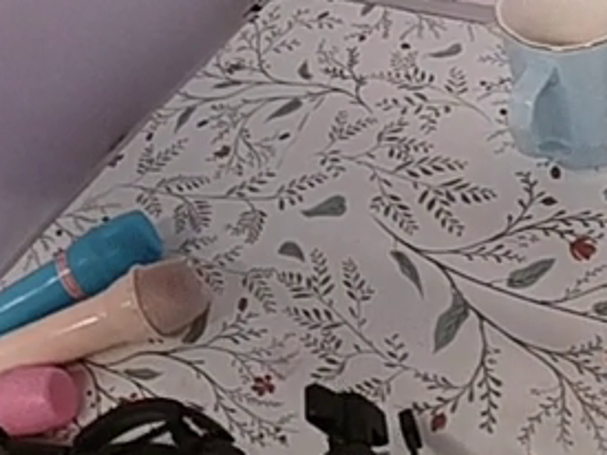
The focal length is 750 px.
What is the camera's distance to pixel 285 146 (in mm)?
564

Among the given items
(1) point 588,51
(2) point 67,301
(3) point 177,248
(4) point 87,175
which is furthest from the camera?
(4) point 87,175

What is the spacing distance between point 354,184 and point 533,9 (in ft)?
0.563

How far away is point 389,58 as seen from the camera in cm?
58.9

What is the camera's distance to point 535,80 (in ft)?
1.222

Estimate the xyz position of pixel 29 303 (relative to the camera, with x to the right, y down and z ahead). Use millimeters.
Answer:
(-190, 55, 500)

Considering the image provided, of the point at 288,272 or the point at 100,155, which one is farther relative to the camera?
the point at 100,155

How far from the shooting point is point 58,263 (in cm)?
50.4

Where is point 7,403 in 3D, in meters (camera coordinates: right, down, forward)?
(-0.184, 0.112, 0.440)

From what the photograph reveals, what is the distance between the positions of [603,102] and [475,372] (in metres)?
0.163

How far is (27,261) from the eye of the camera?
1.914 feet

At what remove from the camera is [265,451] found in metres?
0.408

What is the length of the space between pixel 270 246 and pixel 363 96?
0.485 ft

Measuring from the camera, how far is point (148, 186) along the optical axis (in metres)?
0.588

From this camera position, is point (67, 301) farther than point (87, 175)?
No

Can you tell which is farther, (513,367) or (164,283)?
(164,283)

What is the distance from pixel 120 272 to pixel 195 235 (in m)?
0.065

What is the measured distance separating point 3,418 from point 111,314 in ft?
0.322

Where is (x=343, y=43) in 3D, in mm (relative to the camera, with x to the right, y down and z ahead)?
(34, -156, 625)

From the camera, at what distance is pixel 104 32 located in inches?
26.23

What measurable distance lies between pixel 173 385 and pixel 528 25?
0.306m

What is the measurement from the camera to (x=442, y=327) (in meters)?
0.420

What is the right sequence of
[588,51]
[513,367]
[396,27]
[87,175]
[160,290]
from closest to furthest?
[588,51], [513,367], [160,290], [396,27], [87,175]
